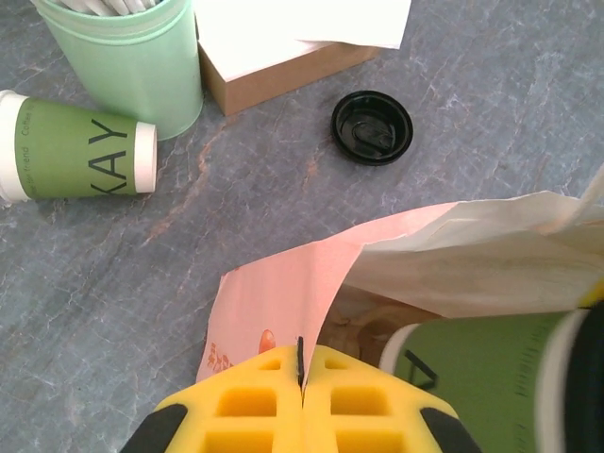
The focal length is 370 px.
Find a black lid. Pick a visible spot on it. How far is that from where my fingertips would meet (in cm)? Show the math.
Where the fingertips would meet: at (302, 364), depth ≈ 9.4 cm
Black lid: at (372, 127), depth ≈ 41.8 cm
Forward = object depth - fingertip depth = 41.8 - 9.4 = 32.4 cm
Right of the fingertips ≈ 8.3 cm
Down from the fingertips ≈ -14.7 cm
Distance = sqrt(forward^2 + right^2 + down^2) = sqrt(32.4^2 + 8.3^2 + (-14.7)^2) = 36.5 cm
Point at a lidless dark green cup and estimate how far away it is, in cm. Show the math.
Position in the image: (61, 151)
Edges: (78, 108), (78, 196)
Apparent span = 196 - 108 = 88 px
Physical span ≈ 7.1 cm
Depth = focal length * physical span / apparent span = 370 * 7.1 / 88 = 29.9 cm
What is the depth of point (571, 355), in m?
0.119
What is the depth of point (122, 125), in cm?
30.3
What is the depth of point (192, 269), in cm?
34.6
